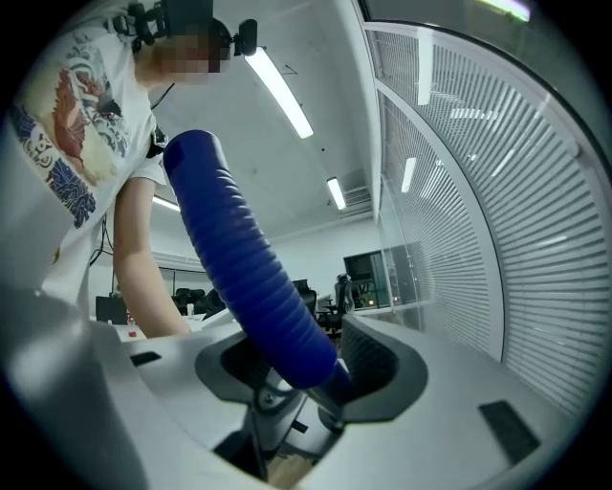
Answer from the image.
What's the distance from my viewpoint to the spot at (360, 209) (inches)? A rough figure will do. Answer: 169
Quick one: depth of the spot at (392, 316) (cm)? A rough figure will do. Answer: 320
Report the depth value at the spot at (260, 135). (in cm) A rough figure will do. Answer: 215
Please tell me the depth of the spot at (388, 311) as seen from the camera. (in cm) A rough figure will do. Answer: 366
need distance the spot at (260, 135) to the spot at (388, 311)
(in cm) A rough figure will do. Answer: 521
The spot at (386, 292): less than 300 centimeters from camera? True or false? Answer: false
